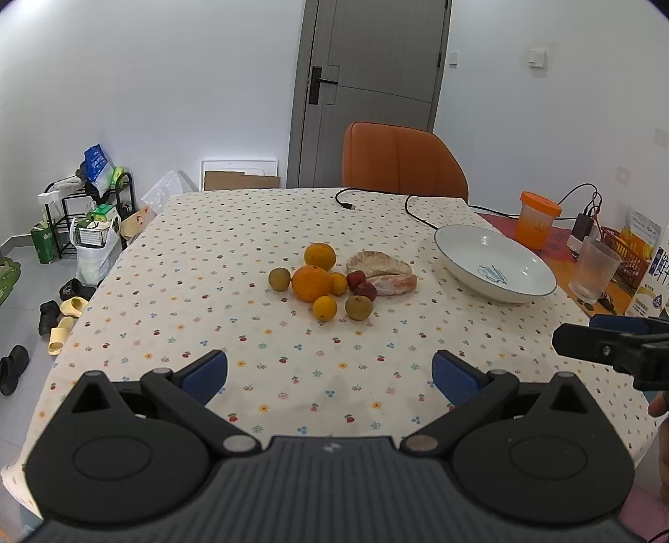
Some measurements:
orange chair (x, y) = (402,163)
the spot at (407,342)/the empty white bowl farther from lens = the empty white bowl
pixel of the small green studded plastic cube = no small green studded plastic cube in view
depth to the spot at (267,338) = 0.29 m
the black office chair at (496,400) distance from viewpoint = not in frame
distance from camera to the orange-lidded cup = 0.56 m
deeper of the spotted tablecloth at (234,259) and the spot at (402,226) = the spot at (402,226)
